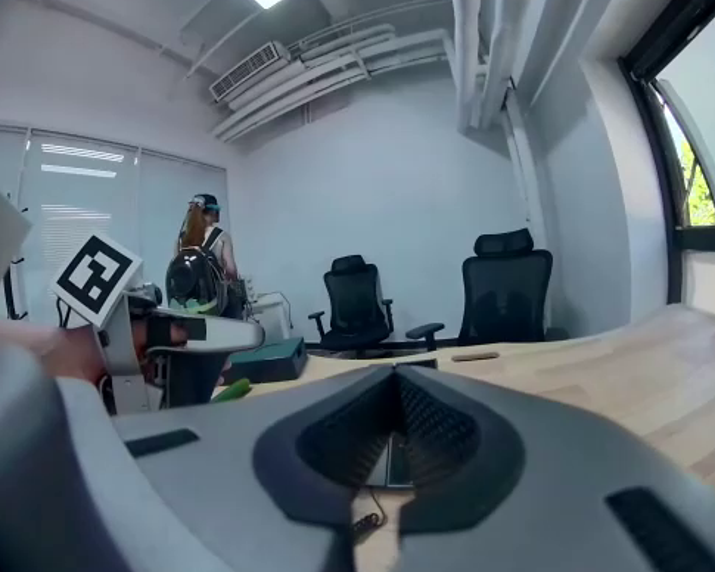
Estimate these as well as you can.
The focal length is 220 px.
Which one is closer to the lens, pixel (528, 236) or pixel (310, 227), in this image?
The nearer one is pixel (528, 236).

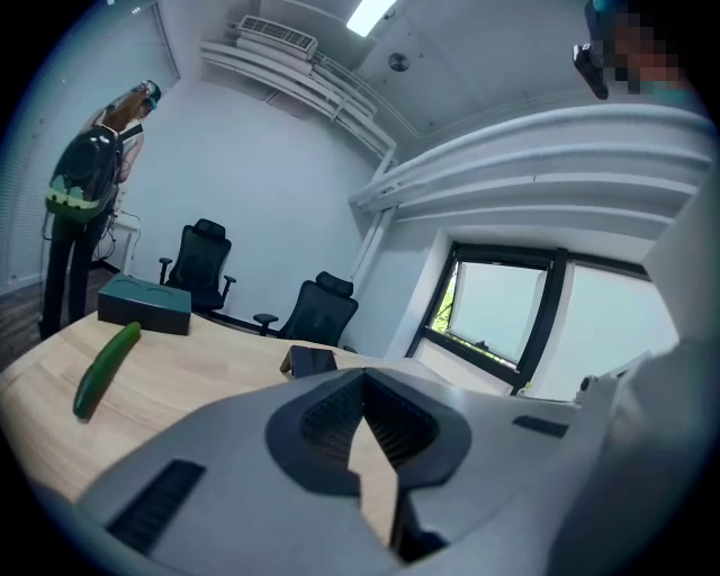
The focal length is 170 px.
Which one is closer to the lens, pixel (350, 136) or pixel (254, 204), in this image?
The nearer one is pixel (254, 204).

